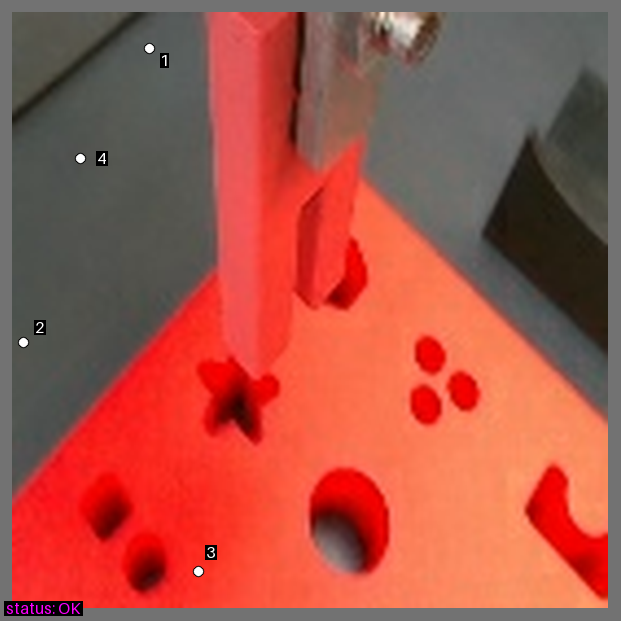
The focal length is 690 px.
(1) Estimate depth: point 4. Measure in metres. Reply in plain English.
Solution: The camera sees point 4 at a depth of 0.410 m.
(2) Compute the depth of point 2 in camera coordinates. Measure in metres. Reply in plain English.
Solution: Relative to the camera, point 2 sits at a depth of 0.364 m.
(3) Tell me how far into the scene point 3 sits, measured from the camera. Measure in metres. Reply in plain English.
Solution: Along the camera's viewing axis, point 3 is 0.289 m out.
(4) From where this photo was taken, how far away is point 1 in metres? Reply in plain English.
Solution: Point 1 appears at a camera distance of 0.448 m.
